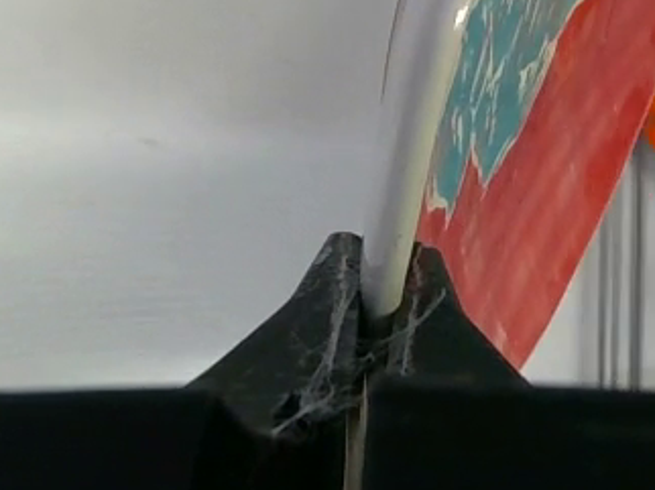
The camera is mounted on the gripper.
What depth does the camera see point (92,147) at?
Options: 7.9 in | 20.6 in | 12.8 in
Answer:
12.8 in
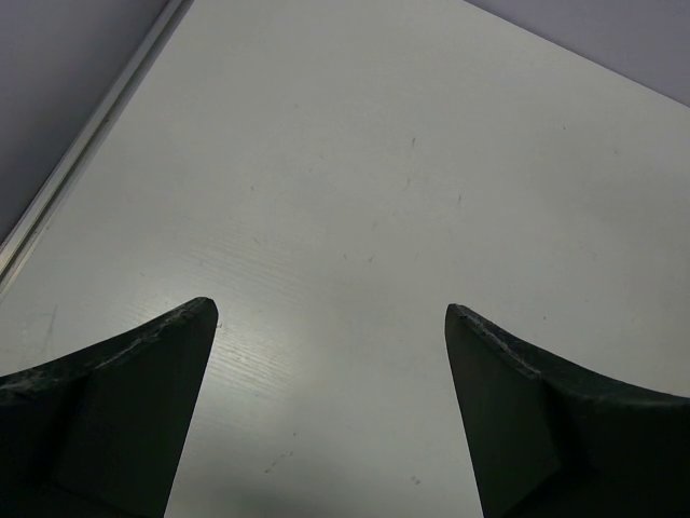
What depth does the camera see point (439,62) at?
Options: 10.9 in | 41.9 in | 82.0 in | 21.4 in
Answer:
21.4 in
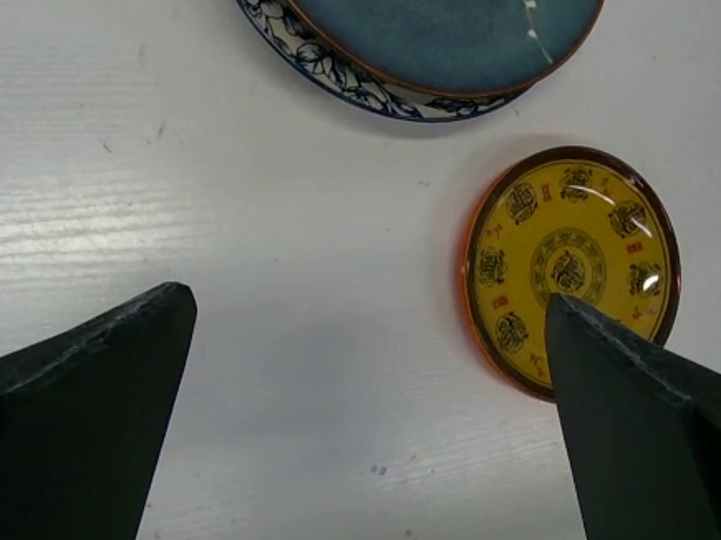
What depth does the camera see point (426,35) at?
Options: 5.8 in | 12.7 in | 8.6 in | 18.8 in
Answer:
12.7 in
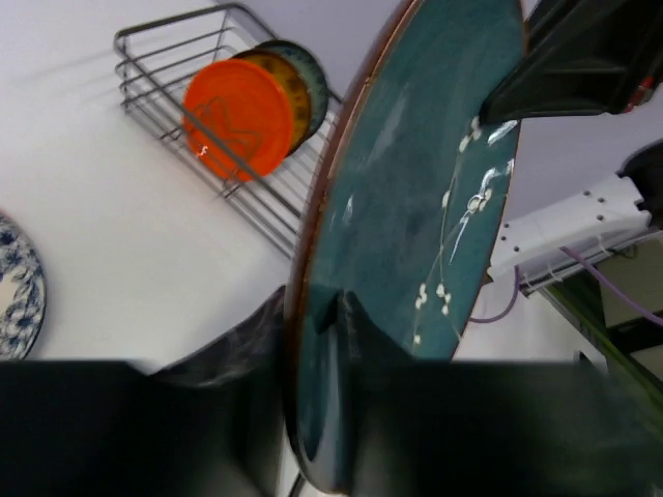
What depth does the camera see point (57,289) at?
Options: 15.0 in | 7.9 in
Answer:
15.0 in
